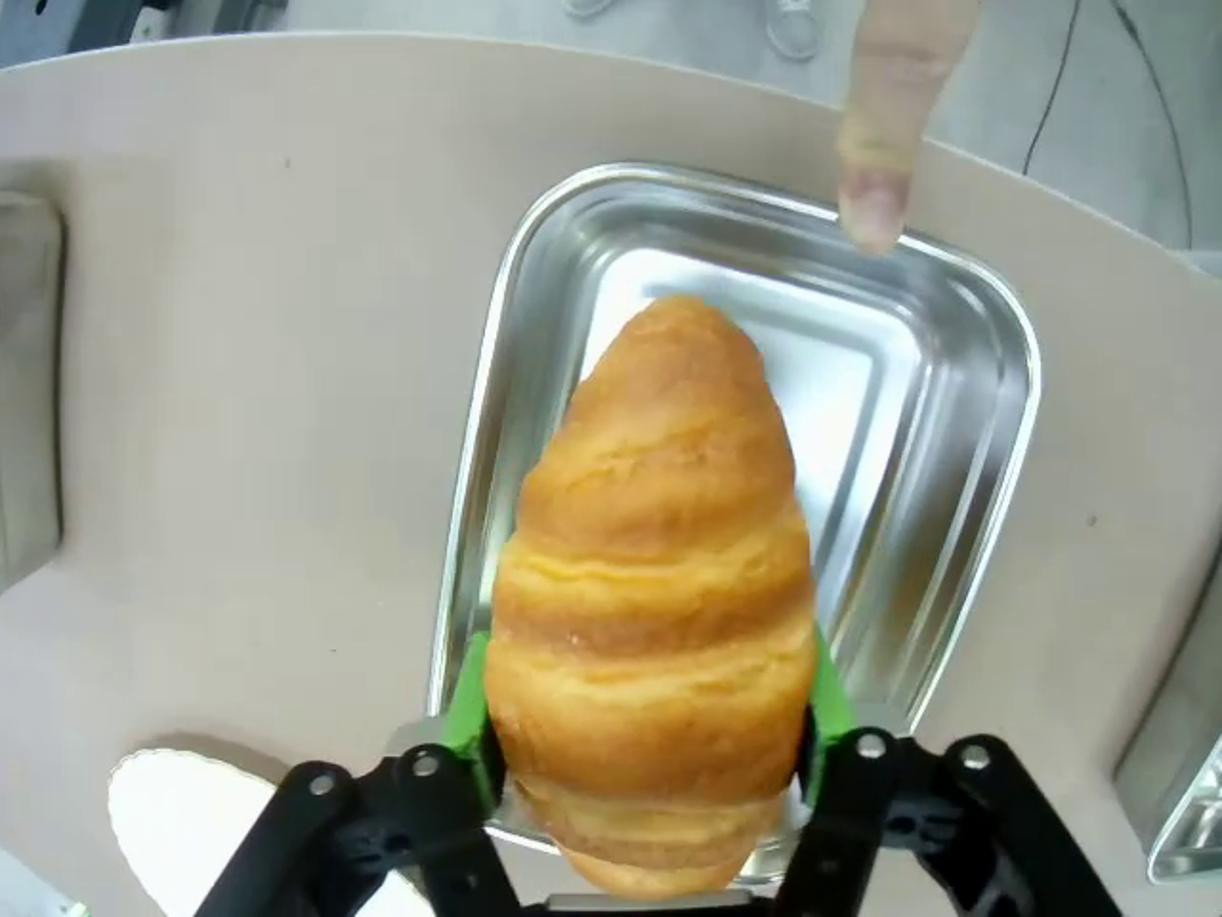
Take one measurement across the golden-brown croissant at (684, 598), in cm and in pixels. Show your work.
Actual size ≈ 5.5 cm
Edge pixels: (495, 581), (814, 611)
Size in the image = sqrt((814 - 495)^2 + (611 - 581)^2) = 320 px
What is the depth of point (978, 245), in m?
0.180
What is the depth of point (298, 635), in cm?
24.3
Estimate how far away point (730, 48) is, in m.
0.935
